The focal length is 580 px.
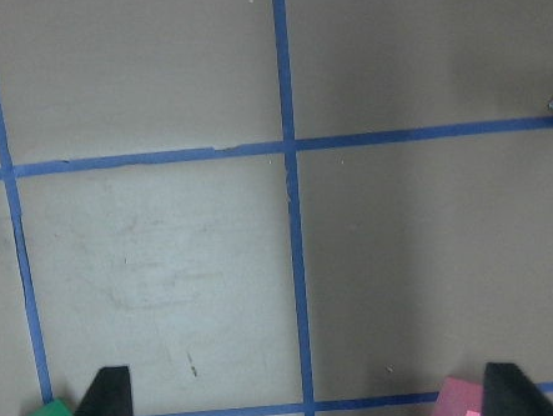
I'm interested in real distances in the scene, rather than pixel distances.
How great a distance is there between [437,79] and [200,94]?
194mm

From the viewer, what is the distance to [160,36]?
0.473 meters

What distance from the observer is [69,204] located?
49.6 centimetres

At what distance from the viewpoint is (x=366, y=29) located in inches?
18.69

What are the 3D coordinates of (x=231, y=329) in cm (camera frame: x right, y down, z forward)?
(-4.0, 10.8, 51.8)

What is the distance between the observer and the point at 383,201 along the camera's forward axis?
1.641 feet

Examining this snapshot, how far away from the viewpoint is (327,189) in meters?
0.497

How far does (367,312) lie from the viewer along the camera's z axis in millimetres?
518

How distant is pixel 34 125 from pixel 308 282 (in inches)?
10.52

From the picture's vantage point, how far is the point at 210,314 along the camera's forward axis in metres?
0.516

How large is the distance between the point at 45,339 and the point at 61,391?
0.173ft

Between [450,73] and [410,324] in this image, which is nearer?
[450,73]

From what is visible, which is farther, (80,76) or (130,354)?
(130,354)

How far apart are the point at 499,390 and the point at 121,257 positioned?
417 mm

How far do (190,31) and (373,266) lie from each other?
0.818ft

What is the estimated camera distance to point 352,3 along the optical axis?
0.471 metres

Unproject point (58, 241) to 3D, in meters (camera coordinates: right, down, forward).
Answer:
(-0.189, 0.029, 0.501)

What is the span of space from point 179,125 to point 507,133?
0.893ft

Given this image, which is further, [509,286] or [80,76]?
[509,286]

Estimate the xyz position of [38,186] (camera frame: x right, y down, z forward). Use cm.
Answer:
(-20.2, -1.8, 49.2)

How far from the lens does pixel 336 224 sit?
50.3cm
